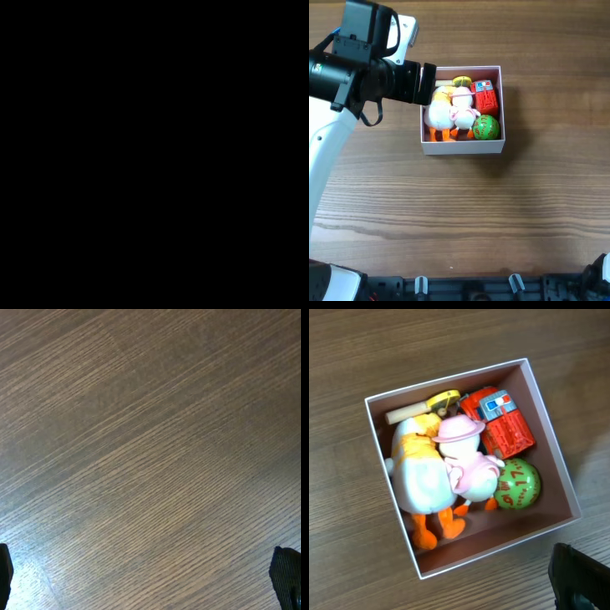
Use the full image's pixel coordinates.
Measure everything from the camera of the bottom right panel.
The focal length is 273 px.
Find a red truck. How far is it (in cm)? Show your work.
Pixel: (504, 422)
Endpoints: (478, 390), (517, 453)
Apparent size = √((517 − 478)² + (453 − 390)²) = 74 px
Actual size ≈ 9.4 cm
Distance from the camera = focal length × actual size / apparent size = 273 × 9.4 / 74 = 34.7 cm
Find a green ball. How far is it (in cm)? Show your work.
Pixel: (515, 483)
Endpoints: (513, 508), (527, 461)
Apparent size = √((527 − 513)² + (508 − 461)²) = 49 px
Actual size ≈ 5.8 cm
Distance from the camera = focal length × actual size / apparent size = 273 × 5.8 / 49 = 32.3 cm
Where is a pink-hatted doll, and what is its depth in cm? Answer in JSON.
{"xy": [466, 459], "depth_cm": 31.4}
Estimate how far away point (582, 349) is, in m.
0.42
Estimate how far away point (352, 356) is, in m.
0.38
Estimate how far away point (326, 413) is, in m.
0.36
